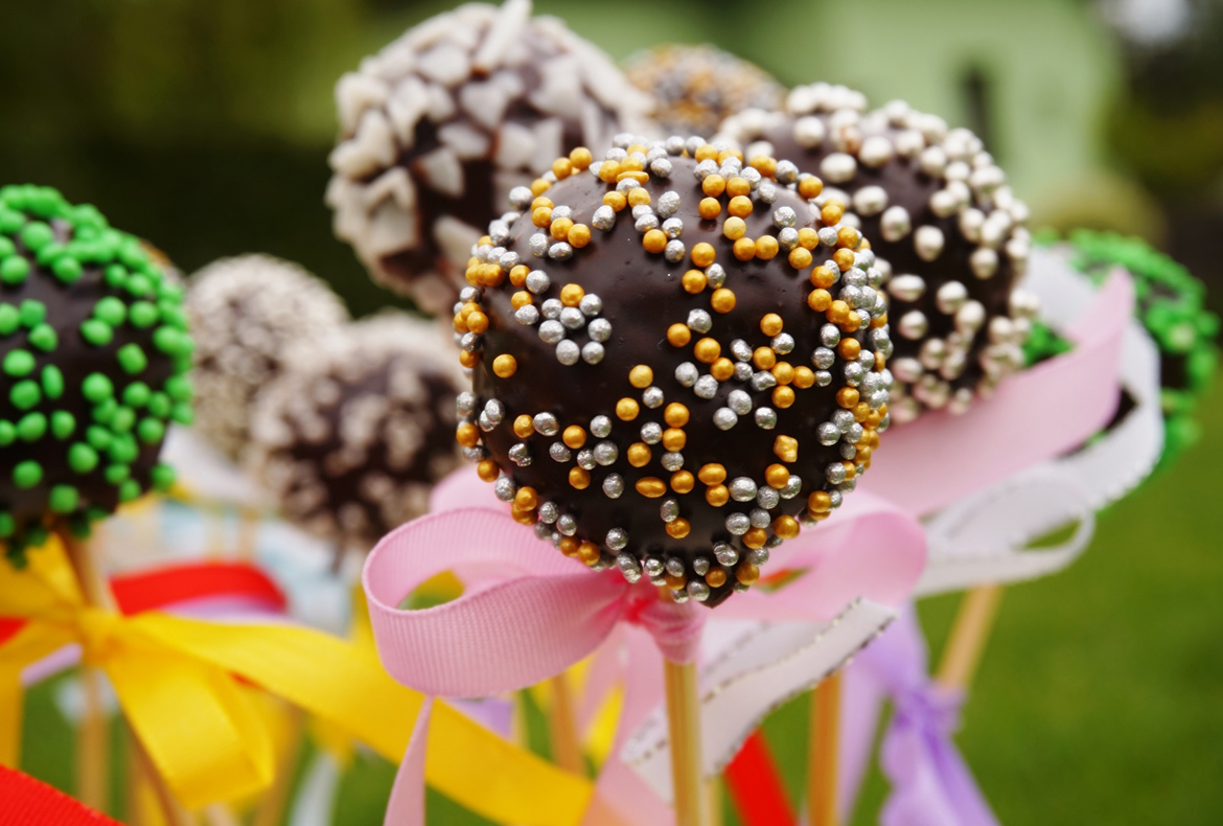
depth from camera for pixel [342, 513]
Measure in cm. -> 22 cm.
Could you work out the distance between the wooden lollipop stick at pixel [969, 637] and pixel [342, 513]? Measure in cm. -> 9 cm.
the sprinkle-covered chocolate ball at pixel [671, 364] or the wooden lollipop stick at pixel [969, 637] nearer to camera -> The sprinkle-covered chocolate ball.
